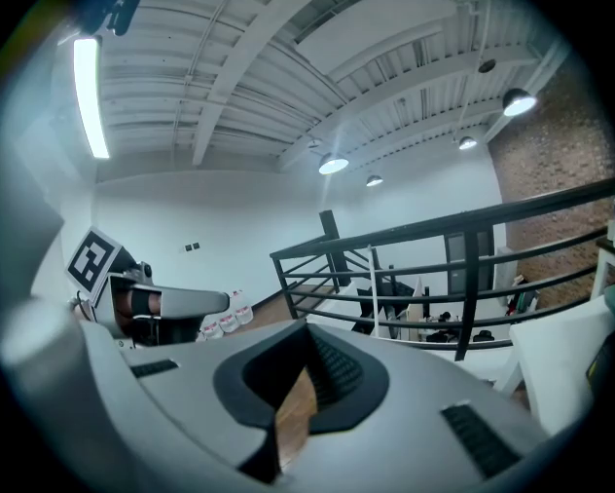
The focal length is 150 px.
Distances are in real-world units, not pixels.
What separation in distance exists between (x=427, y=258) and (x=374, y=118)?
517.5 centimetres

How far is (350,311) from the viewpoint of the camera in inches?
86.40

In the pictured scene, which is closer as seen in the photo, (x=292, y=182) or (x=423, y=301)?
(x=423, y=301)

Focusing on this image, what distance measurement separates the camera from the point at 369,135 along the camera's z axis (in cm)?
321.4

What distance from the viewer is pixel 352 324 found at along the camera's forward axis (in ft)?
7.099

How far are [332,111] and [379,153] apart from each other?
10.943 feet

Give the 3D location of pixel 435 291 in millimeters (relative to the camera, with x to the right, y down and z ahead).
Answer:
(5252, 1893, 4827)

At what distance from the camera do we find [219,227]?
2.360 metres

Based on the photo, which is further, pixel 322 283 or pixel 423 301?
pixel 322 283

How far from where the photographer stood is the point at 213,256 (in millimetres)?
2263

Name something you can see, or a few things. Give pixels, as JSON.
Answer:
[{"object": "handle", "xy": [374, 297]}]

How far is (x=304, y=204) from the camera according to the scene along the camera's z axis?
3.970 metres

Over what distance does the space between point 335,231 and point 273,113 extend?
2.174 meters

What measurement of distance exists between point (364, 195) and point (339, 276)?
18.831 feet

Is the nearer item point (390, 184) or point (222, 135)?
point (222, 135)

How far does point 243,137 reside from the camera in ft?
7.275

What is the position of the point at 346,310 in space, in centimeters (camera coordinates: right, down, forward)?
(59.9, 97.3, 211.2)

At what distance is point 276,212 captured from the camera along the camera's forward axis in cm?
329.5
